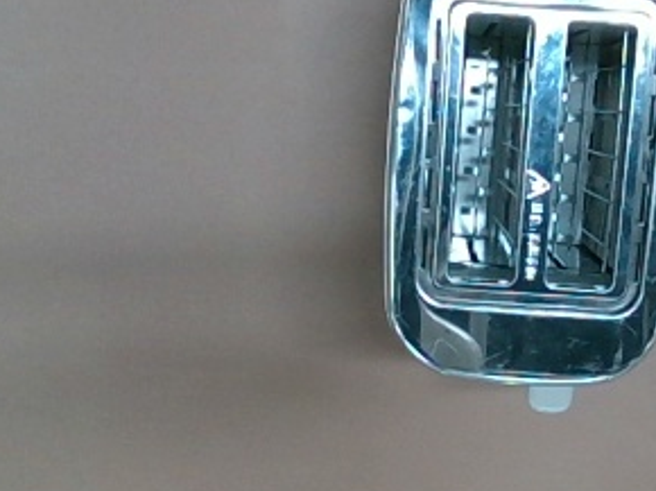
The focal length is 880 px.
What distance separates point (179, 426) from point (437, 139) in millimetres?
342

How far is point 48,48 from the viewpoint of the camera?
64.3 centimetres

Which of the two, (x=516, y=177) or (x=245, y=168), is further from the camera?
(x=245, y=168)

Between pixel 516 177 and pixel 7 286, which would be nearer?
pixel 516 177

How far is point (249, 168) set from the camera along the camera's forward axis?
0.64 m

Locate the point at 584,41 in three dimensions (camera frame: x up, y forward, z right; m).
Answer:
(0.107, 0.447, 0.135)

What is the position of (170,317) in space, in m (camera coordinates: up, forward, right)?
(-0.053, 0.664, -0.114)

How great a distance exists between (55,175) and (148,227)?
2.99 inches

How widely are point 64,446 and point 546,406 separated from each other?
0.38 metres

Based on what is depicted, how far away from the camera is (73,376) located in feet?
2.23

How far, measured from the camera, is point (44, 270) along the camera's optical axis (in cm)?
66.9

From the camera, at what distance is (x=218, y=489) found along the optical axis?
0.68m

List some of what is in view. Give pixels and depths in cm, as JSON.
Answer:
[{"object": "toaster", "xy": [541, 168], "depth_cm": 44.3}]

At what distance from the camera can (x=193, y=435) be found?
0.68 meters

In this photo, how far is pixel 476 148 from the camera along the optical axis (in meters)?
0.50

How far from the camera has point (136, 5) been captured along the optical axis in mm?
631

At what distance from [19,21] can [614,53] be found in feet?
1.38
